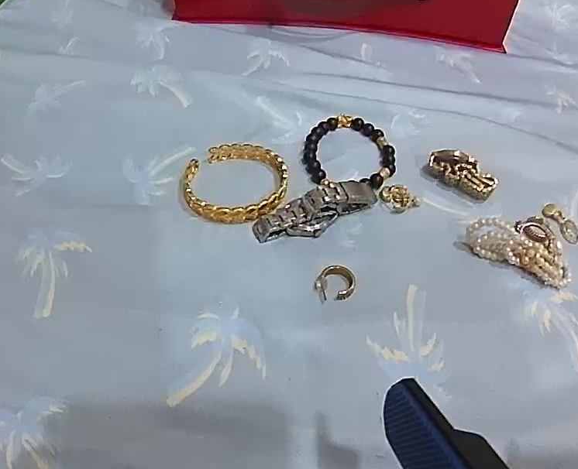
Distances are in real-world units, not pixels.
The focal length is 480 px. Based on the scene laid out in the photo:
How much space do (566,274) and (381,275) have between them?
0.11 meters

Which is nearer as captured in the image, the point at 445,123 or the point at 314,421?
the point at 314,421

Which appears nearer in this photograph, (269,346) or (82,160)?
(269,346)

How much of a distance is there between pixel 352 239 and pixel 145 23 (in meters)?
0.29

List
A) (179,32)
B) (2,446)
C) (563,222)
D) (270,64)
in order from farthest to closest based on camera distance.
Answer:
(179,32), (270,64), (563,222), (2,446)

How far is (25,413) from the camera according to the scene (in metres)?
0.17

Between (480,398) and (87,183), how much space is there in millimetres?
237

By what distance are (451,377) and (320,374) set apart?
5.9 centimetres

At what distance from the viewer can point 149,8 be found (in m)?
0.42

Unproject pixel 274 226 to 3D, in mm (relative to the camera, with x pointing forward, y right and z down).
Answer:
(238, -7, -4)

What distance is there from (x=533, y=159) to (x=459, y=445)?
268 millimetres

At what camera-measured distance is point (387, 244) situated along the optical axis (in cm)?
24.3

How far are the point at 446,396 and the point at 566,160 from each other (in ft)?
0.70

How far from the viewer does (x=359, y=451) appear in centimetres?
17.3

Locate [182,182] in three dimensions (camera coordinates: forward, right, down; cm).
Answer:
(26.2, -5.9, -3.0)

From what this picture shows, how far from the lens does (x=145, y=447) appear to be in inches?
6.55

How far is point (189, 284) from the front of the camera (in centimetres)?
21.9

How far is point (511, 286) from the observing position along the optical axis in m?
0.23

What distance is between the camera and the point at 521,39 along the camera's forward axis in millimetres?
436

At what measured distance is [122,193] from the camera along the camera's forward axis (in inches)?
10.07

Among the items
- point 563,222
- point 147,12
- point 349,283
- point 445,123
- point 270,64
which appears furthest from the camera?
point 147,12

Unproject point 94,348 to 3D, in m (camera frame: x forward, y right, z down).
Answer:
(0.192, -0.084, 0.050)

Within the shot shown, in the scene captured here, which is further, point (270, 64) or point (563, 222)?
point (270, 64)
